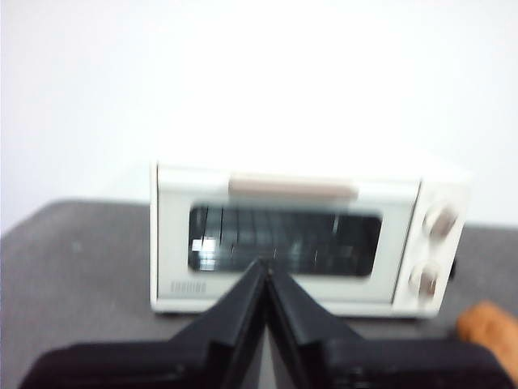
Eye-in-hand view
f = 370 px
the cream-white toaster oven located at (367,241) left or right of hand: right
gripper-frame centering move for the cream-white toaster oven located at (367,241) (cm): right: 12, down: 13
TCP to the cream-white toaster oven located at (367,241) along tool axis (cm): 28
